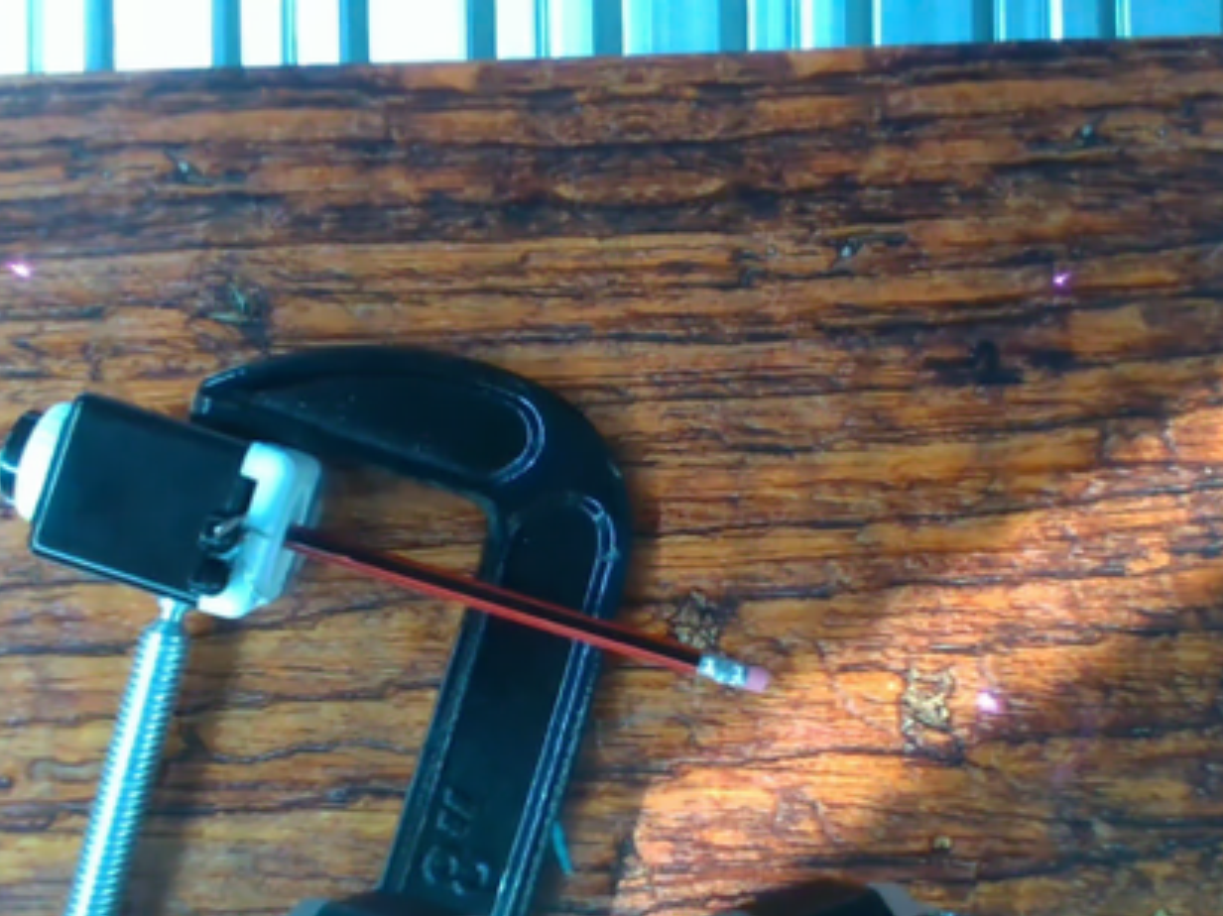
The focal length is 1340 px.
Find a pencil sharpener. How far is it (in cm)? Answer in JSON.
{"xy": [159, 504], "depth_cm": 33.7}
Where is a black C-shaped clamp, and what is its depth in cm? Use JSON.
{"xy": [435, 417], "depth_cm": 40.6}
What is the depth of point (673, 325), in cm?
42.3
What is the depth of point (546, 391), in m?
0.411
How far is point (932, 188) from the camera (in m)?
0.425
